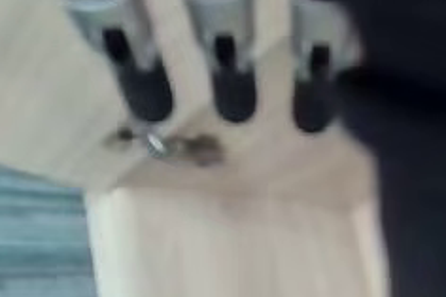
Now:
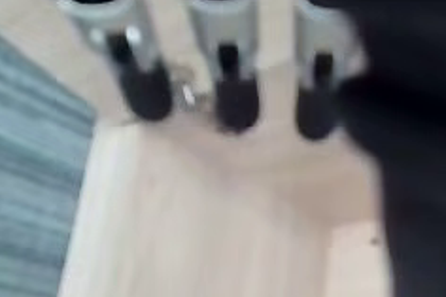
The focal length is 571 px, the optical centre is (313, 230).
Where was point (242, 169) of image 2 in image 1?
[240, 189]
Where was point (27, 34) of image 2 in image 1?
out of view
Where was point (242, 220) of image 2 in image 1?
[259, 238]
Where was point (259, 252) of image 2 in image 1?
[287, 262]
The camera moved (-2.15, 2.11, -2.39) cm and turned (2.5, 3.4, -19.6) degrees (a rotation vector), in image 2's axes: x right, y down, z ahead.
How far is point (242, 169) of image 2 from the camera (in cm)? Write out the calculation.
Same point in image 1: (240, 189)
Lens distortion: small
Corrected for the turn = (240, 189) rotated by (-2.5, -3.4, 19.6) degrees = (220, 185)
Shift in x = 220 - 242 = -22 px
Pixels from centre = 220 - 313 = -93 px
Depth = (focal length * move right - pixels from centre * move ahead) / shift = (571 * (-2.15) - (-93) * (-2.39)) / (-22) = (-1227.65 - 222.27) / (-22) = -1449.92 / (-22) = 65.9 cm
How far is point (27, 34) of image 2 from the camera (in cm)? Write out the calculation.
Same point in image 1: out of view, so can't triangulate
Estimated depth ≈ 48.0 cm
